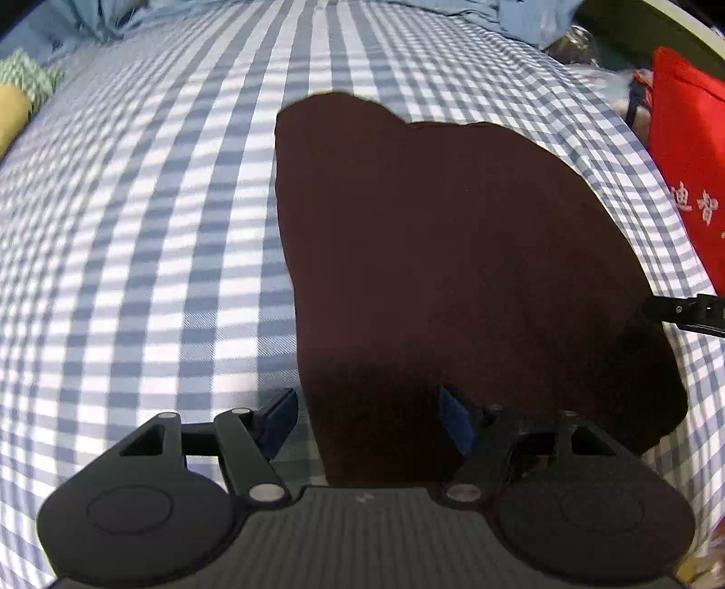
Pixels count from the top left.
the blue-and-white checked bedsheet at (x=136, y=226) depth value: 8.8 inches
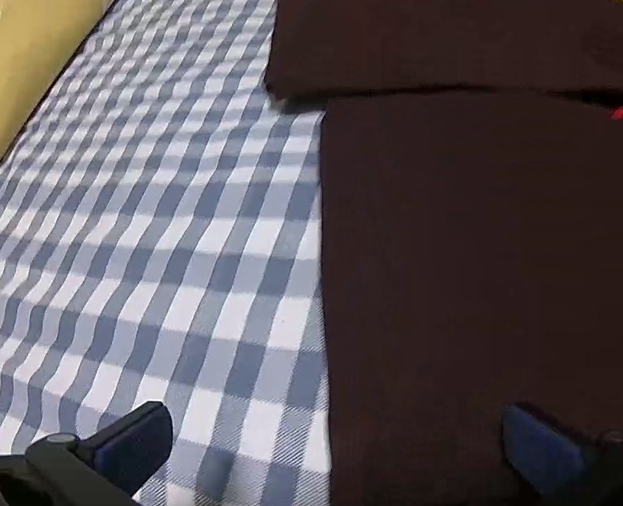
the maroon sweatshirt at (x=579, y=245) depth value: 7.6 inches
